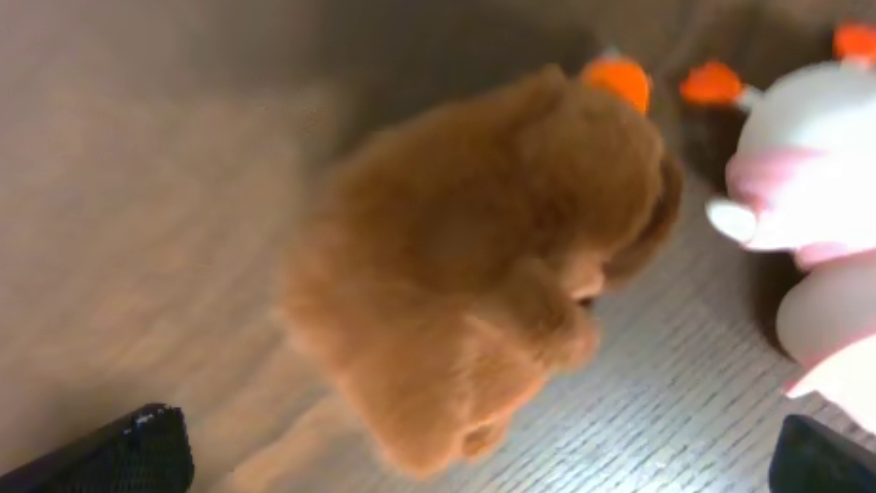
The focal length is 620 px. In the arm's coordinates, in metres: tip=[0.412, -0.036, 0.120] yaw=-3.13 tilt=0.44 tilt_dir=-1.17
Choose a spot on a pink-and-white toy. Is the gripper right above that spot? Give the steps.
Pink-and-white toy: pixel (869, 256)
Spot straight below the gripper: (512, 374)
Offset right in the picture ~ 0.093 m
Offset up in the picture ~ 0.027 m
Picture right, in the arm's axes = (cos(yaw), sin(yaw)) = (cos(-3.13), sin(-3.13)) = (-1.000, -0.012)
Picture up, in the arm's axes = (-sin(yaw), cos(yaw)) = (0.012, -1.000)
Move = offset right * picture right + offset up * picture up = 0.093 * (-1.000, -0.012) + 0.027 * (0.012, -1.000) = (-0.093, -0.028) m
New position = tip + move = (0.412, -0.036) + (-0.093, -0.028) = (0.319, -0.064) m
Length of the move = sqrt((-0.093)**2 + (-0.028)**2) = 0.097 m
Lined up (within 0.02 m)? 0.097 >= 0.02, so no
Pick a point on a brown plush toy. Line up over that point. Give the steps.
Brown plush toy: pixel (478, 265)
Spot straight below the gripper: (512, 374)
Offset right in the picture ~ -0.008 m
Offset up in the picture ~ 0.026 m
Picture right, in the arm's axes = (cos(yaw), sin(yaw)) = (cos(-3.13), sin(-3.13)) = (-1.000, -0.012)
Picture up, in the arm's axes = (-sin(yaw), cos(yaw)) = (0.012, -1.000)
Move = offset right * picture right + offset up * picture up = -0.008 * (-1.000, -0.012) + 0.026 * (0.012, -1.000) = (0.008, -0.026) m
New position = tip + move = (0.412, -0.036) + (0.008, -0.026) = (0.420, -0.062) m
Length of the move = sqrt(0.008**2 + (-0.026)**2) = 0.027 m
Lined up already (within 0.02 m)? 0.027 >= 0.02, so no
